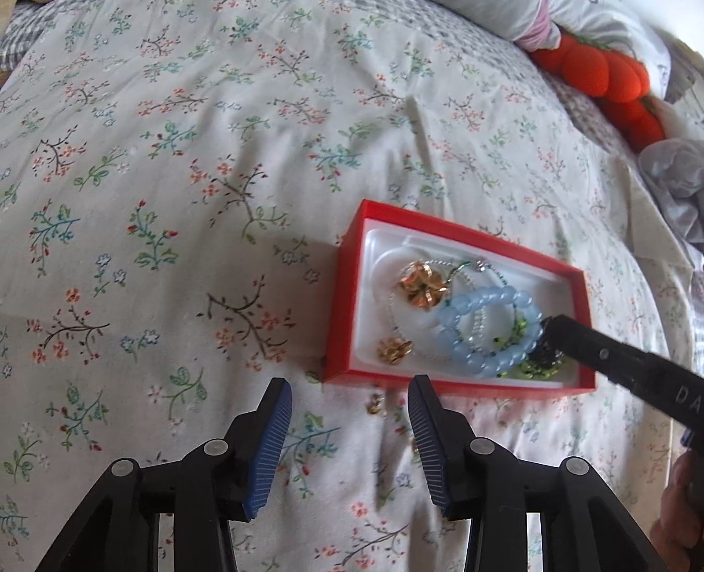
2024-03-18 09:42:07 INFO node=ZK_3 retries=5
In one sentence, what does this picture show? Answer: It shows a black gripper in front of an open red box of jewellery resting on a floral fabric.
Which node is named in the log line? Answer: The node named in the log line is ZK_3.
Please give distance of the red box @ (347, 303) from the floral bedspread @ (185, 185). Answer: roughly 14.2 cm
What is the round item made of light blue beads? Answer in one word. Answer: Bracelet
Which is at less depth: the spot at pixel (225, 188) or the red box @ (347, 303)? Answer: the red box @ (347, 303)
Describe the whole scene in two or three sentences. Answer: An open red box with a white inside sits on a pale fabric printed with small flowers, holding beaded bracelets and gold-coloured flower-shaped pieces. Black gripper jaws reach in from the bottom edge, and a hand is partly visible at the right beside a dark rod-like object. Bunched fabric and a puffy orange-red item lie in the upper right corner.
